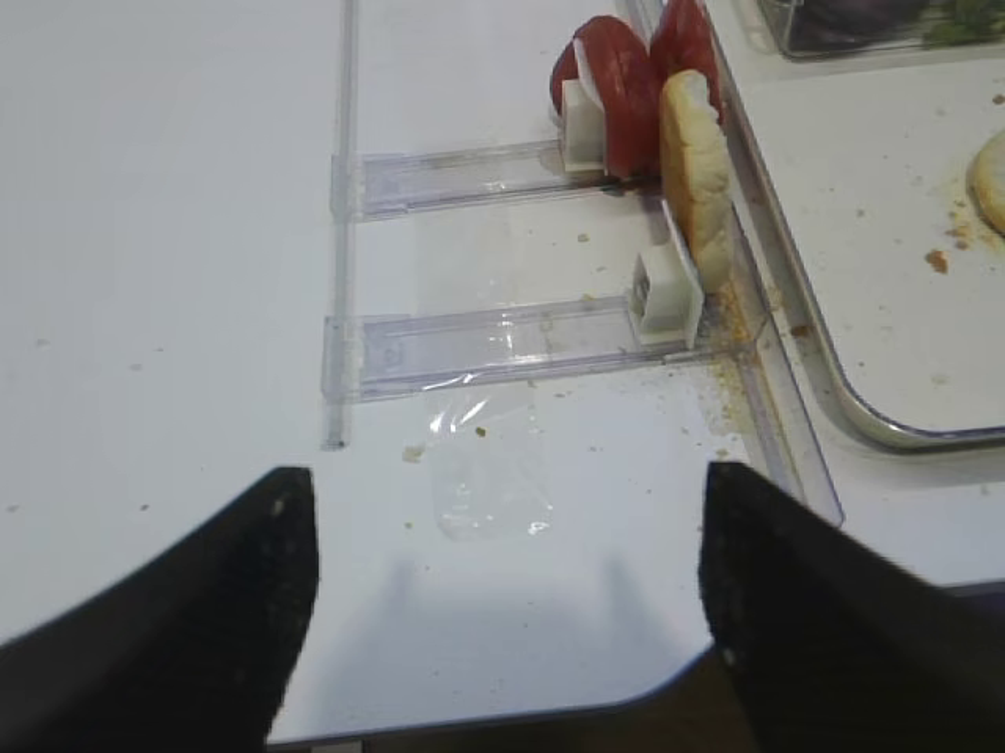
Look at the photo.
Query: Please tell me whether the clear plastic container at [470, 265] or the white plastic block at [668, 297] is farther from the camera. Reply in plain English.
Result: the clear plastic container
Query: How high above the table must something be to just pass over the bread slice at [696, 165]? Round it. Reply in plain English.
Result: Its top is 8 cm up.
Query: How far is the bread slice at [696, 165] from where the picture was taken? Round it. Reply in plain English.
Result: Depth: 27 cm.
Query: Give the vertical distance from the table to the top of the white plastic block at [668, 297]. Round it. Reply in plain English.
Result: It reaches 4 cm.
